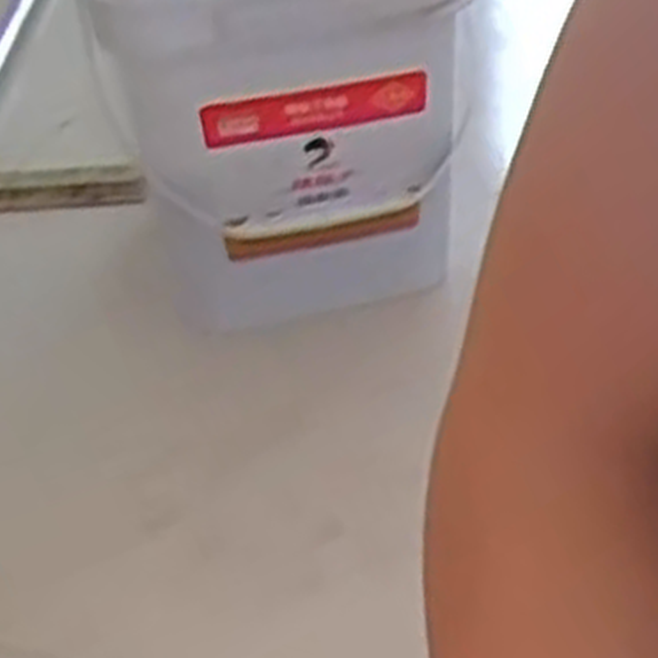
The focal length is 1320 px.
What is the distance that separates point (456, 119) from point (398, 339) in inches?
6.13

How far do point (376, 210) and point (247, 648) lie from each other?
348 millimetres

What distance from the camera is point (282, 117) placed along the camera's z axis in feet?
2.858

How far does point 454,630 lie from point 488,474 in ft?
0.137

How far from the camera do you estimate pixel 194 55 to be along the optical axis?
0.829 meters

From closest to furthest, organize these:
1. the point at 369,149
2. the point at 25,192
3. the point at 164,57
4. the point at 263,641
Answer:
the point at 263,641 → the point at 164,57 → the point at 369,149 → the point at 25,192

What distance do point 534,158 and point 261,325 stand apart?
24.57 inches

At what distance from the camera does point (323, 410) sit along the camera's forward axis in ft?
2.885

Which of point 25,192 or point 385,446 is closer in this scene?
point 385,446

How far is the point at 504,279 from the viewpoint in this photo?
34.4 cm

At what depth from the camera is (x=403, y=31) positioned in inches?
33.99

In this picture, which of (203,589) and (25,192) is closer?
(203,589)

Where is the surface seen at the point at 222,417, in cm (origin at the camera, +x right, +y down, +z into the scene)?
(-7.0, 5.9, 87.7)

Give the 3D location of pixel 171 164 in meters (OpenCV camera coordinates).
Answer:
(-0.100, -0.104, 0.862)

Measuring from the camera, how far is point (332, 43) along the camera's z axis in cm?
85.3

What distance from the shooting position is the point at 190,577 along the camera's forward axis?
75.8 centimetres

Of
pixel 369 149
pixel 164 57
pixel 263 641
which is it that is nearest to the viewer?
pixel 263 641

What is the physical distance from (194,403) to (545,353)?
0.581m

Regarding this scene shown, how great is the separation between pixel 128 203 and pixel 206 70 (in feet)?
0.990

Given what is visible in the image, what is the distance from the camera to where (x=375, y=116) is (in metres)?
0.898

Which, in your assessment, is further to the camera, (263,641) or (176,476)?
(176,476)

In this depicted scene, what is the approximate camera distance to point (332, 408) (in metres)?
0.881

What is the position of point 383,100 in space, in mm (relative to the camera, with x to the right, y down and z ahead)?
(37, -150, 891)
